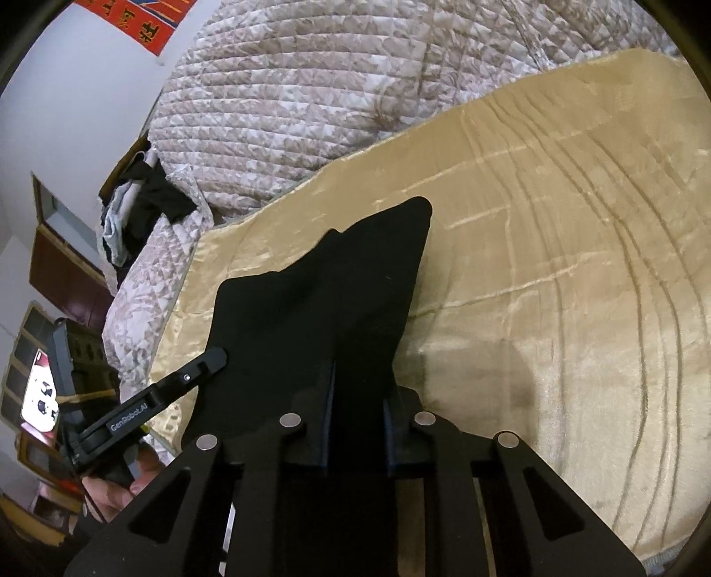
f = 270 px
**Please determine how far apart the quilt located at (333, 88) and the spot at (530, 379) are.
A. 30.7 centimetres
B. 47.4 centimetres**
B. 47.4 centimetres

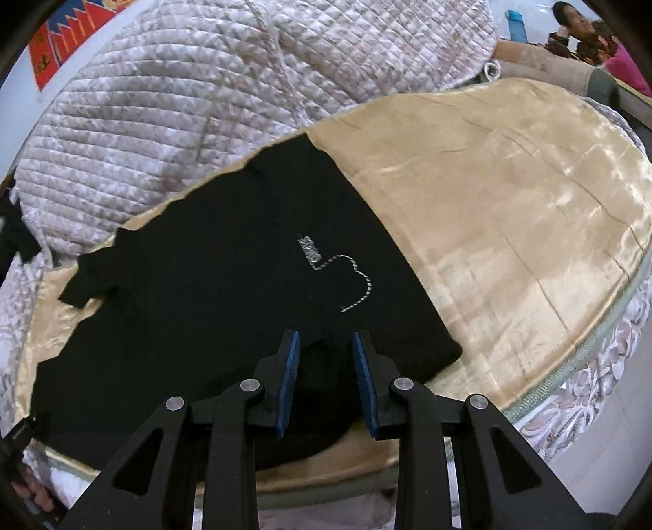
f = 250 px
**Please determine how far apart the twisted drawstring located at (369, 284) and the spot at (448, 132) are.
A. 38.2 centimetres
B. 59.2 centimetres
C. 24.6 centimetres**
C. 24.6 centimetres

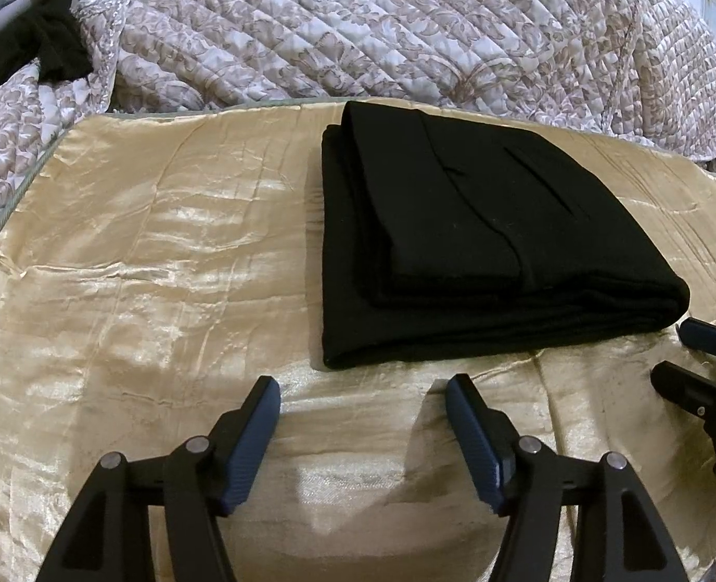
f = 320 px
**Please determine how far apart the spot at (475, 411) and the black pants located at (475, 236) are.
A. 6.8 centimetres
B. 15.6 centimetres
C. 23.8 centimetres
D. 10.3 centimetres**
A. 6.8 centimetres

